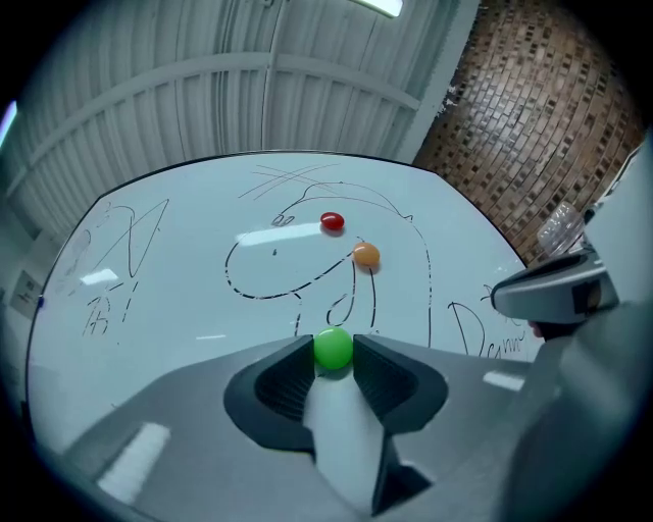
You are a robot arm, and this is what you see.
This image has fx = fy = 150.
Say the depth of the round green magnet. I need it in cm. Roughly is fine. Write "unknown" for anything that's not in the picture.
11 centimeters.
Which is more close to camera, the spot at pixel (247, 315) or the spot at pixel (302, 142)?
The spot at pixel (247, 315).
